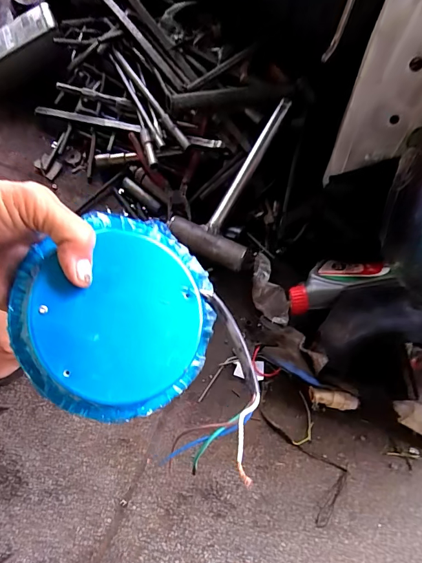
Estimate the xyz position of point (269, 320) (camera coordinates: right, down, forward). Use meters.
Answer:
(0.095, 0.075, 0.661)

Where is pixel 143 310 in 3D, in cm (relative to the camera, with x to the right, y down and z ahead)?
(-4.4, 2.1, 23.8)

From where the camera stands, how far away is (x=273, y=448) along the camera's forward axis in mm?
599

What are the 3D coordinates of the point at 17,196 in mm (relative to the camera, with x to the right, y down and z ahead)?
(-107, -44, 207)

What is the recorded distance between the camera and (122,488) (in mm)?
544

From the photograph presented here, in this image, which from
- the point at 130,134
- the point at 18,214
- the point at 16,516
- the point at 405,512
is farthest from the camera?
the point at 130,134

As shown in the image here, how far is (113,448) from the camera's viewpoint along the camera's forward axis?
1.863 ft

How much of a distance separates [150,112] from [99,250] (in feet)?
1.880

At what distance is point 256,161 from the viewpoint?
752mm

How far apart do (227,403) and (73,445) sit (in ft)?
0.887

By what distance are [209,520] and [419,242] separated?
0.573 meters

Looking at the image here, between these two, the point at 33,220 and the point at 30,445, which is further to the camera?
the point at 30,445

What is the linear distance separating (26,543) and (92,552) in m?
0.108

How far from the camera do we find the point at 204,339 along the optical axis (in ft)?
0.906

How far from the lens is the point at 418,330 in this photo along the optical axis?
1.786 ft

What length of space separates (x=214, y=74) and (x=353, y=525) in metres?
0.795

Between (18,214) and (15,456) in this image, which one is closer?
(18,214)

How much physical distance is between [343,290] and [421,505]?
0.372 meters

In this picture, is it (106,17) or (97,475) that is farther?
(106,17)

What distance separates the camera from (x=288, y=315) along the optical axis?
0.666 meters

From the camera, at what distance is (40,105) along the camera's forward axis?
76.7 centimetres

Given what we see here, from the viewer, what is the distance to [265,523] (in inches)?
21.80

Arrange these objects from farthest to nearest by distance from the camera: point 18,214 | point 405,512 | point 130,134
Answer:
point 130,134
point 405,512
point 18,214
